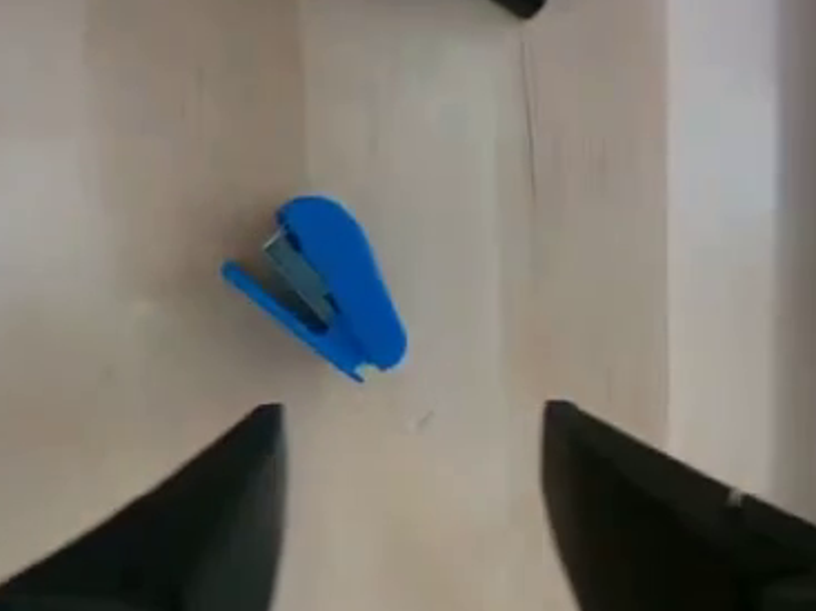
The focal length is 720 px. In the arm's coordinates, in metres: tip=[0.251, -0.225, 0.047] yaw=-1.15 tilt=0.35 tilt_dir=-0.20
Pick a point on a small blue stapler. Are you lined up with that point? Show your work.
Small blue stapler: at (323, 285)
Spot straight below the gripper: (357, 388)
Offset right in the image ~ -0.010 m
Offset up in the image ~ 0.024 m
Image right, in the arm's axes = (cos(yaw), sin(yaw)) = (cos(-1.15), sin(-1.15)) = (0.408, -0.913)
Image up, in the arm's axes = (-sin(yaw), cos(yaw)) = (0.913, 0.408)
Move = offset right * image right + offset up * image up = -0.010 * (0.408, -0.913) + 0.024 * (0.913, 0.408) = (0.018, 0.019) m
New position = tip + move = (0.251, -0.225) + (0.018, 0.019) = (0.269, -0.206) m
Length of the move = sqrt(0.018**2 + 0.019**2) = 0.026 m
Lined up (within 0.02 m)? 0.026 >= 0.02, so no
